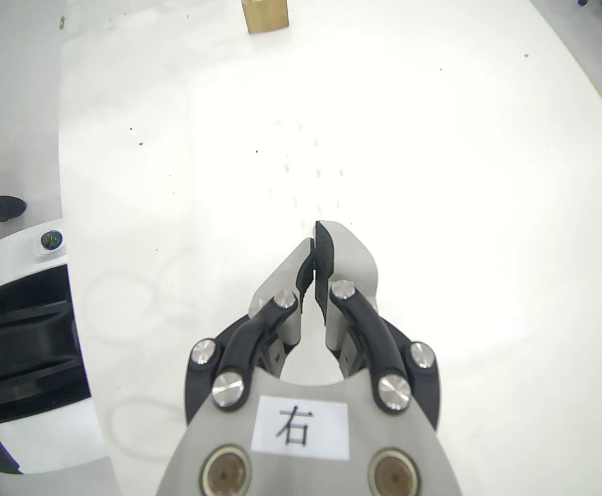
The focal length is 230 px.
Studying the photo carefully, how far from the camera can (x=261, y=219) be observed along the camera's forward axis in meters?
0.188

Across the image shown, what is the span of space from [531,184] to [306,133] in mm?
205

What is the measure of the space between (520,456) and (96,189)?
437 millimetres

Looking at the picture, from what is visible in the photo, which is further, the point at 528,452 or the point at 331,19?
the point at 331,19

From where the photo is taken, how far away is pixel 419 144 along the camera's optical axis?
19.7 centimetres

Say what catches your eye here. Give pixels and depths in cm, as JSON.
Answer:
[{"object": "plain squarish brass block", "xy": [266, 16], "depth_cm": 21.5}]

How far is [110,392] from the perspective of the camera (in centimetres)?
16.6

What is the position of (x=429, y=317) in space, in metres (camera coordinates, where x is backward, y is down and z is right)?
(-0.169, 0.063, 0.094)

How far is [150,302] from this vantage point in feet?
0.587

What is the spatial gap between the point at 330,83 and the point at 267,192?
12.6 centimetres

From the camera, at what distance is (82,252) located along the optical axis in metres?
0.191

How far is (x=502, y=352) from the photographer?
16.3 centimetres

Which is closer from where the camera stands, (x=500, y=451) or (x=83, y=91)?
(x=500, y=451)

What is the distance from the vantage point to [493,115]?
202mm

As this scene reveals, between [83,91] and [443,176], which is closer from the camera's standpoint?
[443,176]

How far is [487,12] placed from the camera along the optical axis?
23.0cm

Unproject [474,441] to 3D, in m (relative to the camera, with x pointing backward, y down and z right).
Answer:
(-0.151, 0.155, 0.125)

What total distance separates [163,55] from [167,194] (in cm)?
17.4
